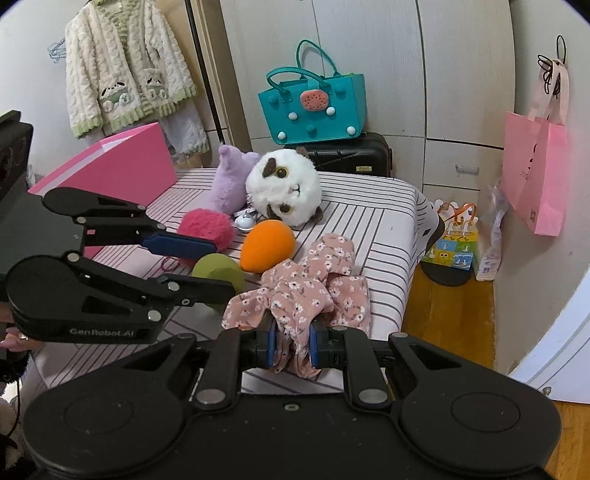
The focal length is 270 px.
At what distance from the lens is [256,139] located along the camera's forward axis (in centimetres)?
107.0

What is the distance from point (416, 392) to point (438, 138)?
3.366 ft

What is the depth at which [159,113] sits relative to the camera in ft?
3.161

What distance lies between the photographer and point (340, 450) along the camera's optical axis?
0.135 feet

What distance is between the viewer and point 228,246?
266mm

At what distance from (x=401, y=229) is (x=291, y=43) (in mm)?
895

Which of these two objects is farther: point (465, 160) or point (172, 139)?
point (172, 139)

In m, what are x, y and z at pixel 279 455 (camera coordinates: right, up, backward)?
(-0.002, -0.036, -0.041)

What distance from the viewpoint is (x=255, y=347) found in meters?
0.100

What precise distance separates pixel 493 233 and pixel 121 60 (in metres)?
1.564

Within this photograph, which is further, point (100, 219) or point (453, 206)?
point (453, 206)

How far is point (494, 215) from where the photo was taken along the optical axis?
2.544 feet

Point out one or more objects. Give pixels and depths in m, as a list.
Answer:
- bunched pink floral cloth [306, 292]: 0.135 m
- teal bag [313, 111]: 0.758 m
- pink box [121, 166]: 0.318 m

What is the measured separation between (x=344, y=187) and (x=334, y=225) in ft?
0.270

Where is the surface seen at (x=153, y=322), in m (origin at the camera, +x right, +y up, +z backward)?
(-0.068, -0.033, -0.121)

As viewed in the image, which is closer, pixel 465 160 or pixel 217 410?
pixel 217 410

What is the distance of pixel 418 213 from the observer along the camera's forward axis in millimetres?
347

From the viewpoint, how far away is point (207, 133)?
125.6 cm
